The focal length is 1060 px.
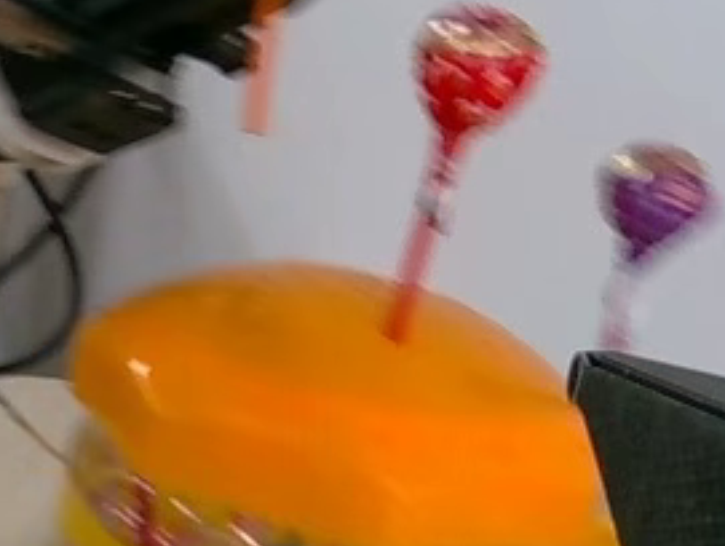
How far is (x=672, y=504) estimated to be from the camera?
9.0 cm

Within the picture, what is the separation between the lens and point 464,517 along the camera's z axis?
0.781 feet

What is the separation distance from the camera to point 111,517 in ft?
0.854

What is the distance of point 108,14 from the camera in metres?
0.273

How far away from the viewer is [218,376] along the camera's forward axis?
262 mm

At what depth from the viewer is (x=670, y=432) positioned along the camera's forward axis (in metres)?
0.092

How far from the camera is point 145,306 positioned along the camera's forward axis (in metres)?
0.292
